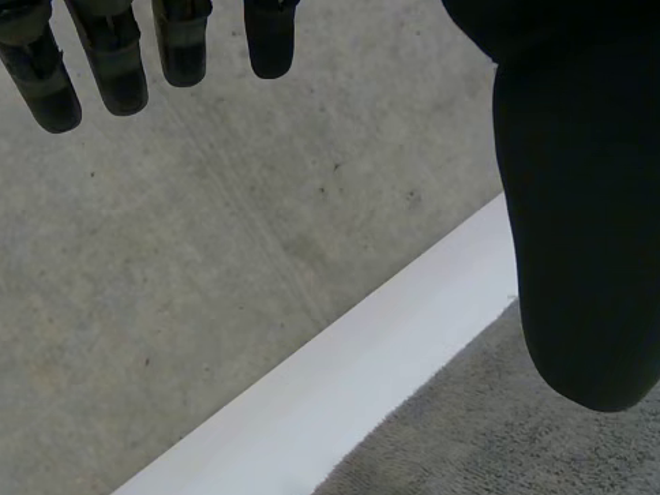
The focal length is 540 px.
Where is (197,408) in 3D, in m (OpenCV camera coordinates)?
(-0.162, 0.196, 0.632)

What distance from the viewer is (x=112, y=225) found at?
61.5 centimetres

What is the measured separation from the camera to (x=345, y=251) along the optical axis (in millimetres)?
726

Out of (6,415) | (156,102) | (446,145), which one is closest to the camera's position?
(6,415)

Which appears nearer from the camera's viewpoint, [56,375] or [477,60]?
[56,375]

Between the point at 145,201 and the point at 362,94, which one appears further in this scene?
the point at 362,94

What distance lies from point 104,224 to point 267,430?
0.304m

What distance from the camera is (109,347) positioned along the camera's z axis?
601 mm

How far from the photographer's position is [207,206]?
661 millimetres

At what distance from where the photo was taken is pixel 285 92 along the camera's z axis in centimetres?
71.4

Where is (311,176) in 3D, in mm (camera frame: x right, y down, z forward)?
(-26, -93, 718)

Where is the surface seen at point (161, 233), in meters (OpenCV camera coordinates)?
(-0.204, -0.016, 0.636)

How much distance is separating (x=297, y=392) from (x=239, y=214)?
0.771 ft

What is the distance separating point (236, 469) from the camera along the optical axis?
50.4cm

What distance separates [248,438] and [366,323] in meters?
0.199

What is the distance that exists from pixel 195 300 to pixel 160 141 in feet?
0.654

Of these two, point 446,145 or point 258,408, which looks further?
point 446,145

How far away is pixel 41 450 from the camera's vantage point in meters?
0.563

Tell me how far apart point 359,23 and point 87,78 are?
0.372 meters

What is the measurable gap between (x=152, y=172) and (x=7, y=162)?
15.8cm

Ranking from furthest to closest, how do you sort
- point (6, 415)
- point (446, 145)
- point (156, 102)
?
point (446, 145)
point (156, 102)
point (6, 415)

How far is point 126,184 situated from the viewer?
0.626 meters

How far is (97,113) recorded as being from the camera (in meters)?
0.621
